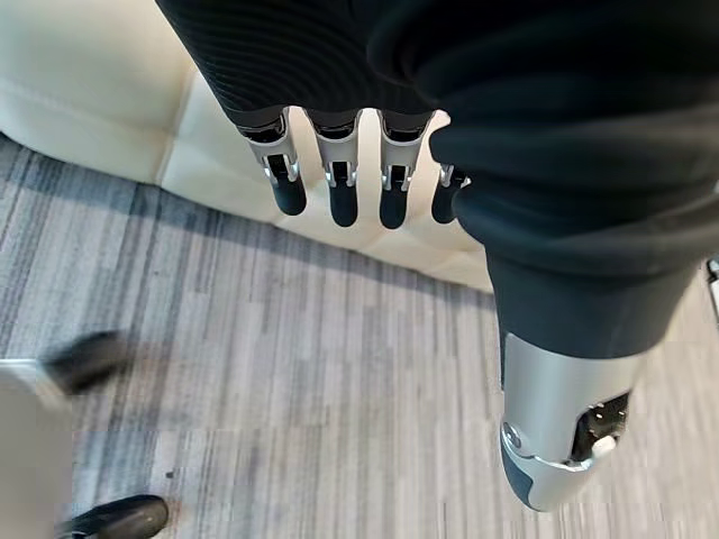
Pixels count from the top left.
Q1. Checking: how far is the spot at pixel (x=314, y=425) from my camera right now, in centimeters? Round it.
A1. 72

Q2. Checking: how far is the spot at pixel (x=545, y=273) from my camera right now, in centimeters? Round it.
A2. 6

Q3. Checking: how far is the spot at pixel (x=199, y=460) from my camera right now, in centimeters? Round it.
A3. 60

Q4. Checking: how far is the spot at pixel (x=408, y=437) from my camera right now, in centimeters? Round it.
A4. 86

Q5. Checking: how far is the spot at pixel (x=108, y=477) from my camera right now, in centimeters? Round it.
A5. 52

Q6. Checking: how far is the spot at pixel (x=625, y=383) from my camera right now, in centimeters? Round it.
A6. 7

